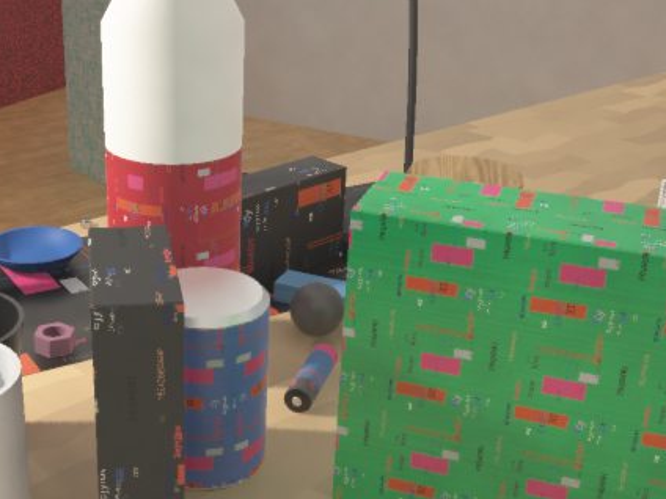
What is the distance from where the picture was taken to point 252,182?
0.84 meters

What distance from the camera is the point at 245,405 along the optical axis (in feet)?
1.91

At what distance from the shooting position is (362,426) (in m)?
0.51

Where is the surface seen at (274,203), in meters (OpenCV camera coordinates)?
(-0.046, -0.036, 0.834)

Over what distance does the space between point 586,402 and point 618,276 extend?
0.06 meters

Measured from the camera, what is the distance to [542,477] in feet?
1.60

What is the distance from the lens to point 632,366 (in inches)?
18.00

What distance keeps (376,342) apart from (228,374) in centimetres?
11.2

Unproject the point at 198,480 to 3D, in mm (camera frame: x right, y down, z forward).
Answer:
(-75, 130, 589)

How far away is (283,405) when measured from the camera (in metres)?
0.69

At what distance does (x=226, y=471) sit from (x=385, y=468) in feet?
0.39

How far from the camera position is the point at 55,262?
2.745 ft

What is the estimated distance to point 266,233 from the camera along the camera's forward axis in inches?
32.98
